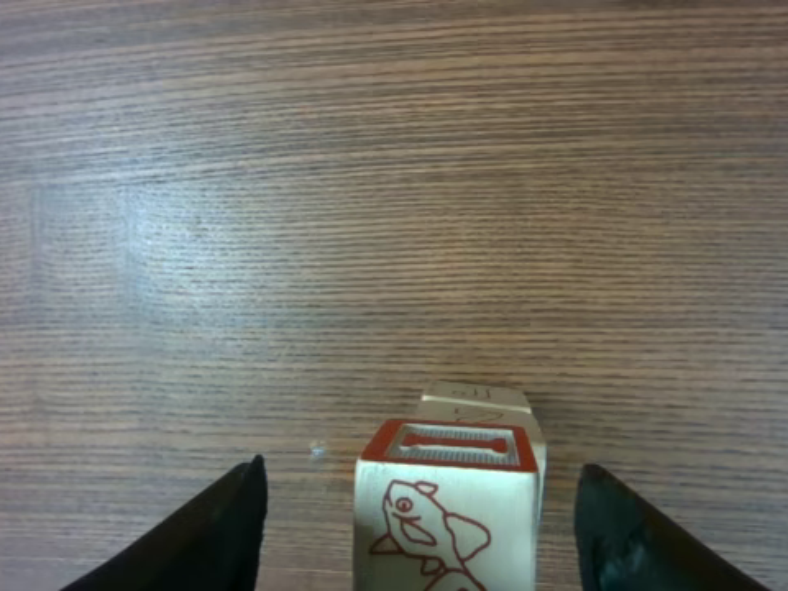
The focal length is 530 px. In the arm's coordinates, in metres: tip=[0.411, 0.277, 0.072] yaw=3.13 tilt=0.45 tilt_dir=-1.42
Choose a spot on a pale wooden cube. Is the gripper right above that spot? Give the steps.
Pale wooden cube: at (445, 506)
Going straight down, the gripper lands at: (418, 489)
Gap right in the picture ≈ 0.005 m
Gap up in the picture ≈ 0.000 m
Picture right, in the arm's axes = (cos(yaw), sin(yaw)) = (cos(3.13), sin(3.13)) = (-1.000, 0.012)
Picture up, in the arm's axes = (-sin(yaw), cos(yaw)) = (-0.012, -1.000)
Move = gap right × picture right + gap up × picture up = 0.005 × (-1.000, 0.012) + 0.000 × (-0.012, -1.000) = (-0.005, 0.000) m
New position = tip + move = (0.411, 0.277) + (-0.005, 0.000) = (0.406, 0.277) m
Distance to move = √((-0.005)² + 0.000²) = 0.005 m
Lined up (within 0.02 m)? 0.005 < 0.02, so yes
